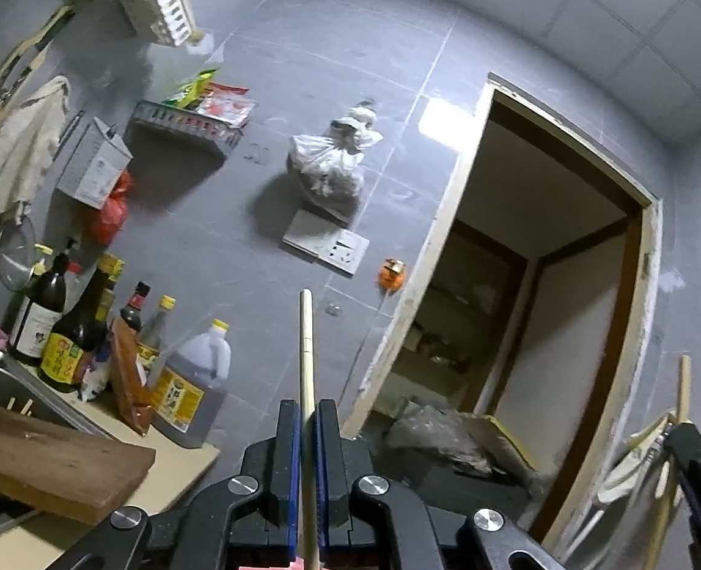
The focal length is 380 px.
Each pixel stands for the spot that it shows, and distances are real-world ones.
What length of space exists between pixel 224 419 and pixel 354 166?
60.7 cm

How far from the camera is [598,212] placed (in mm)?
1507

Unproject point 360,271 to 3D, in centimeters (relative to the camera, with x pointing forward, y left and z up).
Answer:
(81.9, -2.2, 3.0)

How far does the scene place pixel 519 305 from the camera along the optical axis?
82.94 inches

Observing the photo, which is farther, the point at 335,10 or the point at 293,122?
the point at 335,10

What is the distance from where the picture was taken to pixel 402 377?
212.4cm

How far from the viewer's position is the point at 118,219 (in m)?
0.73

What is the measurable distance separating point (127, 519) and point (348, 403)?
2.439ft

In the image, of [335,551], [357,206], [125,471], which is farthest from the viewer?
[357,206]

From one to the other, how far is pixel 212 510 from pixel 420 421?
1.36 m

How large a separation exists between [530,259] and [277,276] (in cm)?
193.8

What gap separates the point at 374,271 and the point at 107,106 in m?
0.70

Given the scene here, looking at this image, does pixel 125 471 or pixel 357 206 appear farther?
pixel 357 206

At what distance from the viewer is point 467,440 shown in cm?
126.6

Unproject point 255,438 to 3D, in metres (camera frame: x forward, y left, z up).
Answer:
(0.728, 0.197, -0.323)

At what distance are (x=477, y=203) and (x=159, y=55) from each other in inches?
73.22

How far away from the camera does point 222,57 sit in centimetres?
89.9

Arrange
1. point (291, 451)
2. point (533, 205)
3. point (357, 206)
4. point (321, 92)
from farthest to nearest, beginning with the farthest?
point (533, 205) > point (321, 92) > point (357, 206) > point (291, 451)

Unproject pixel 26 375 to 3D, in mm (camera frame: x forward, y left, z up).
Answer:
(467, 571, -152)

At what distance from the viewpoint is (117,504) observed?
0.848 feet

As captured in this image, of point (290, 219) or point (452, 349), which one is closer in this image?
point (290, 219)

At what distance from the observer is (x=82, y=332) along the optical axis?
1.771ft

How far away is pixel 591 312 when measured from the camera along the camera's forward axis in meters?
1.40
